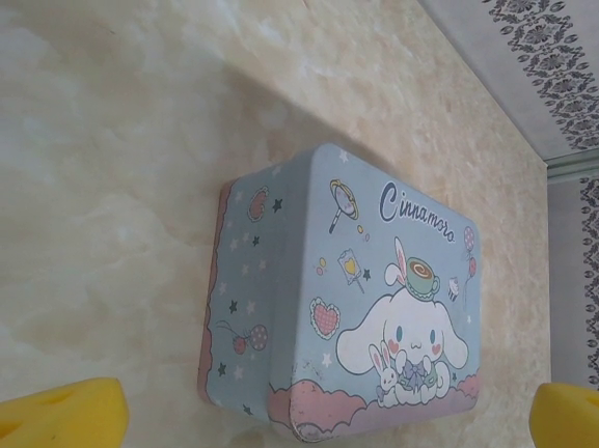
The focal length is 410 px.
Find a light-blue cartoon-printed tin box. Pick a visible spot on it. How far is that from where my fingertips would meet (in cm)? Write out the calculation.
Where the fingertips would meet: at (328, 401), depth: about 9.4 cm
Light-blue cartoon-printed tin box: at (343, 331), depth: about 18.1 cm
Forward = object depth - fingertip depth = 18.1 - 9.4 = 8.7 cm
Right of the fingertips: about 0.7 cm
Down from the fingertips: about 0.1 cm
Straight-line distance = sqrt(forward^2 + right^2 + down^2) = sqrt(8.7^2 + 0.7^2 + 0.1^2) = 8.7 cm
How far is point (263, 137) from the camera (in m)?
0.254
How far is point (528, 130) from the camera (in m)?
0.687
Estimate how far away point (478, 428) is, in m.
0.436
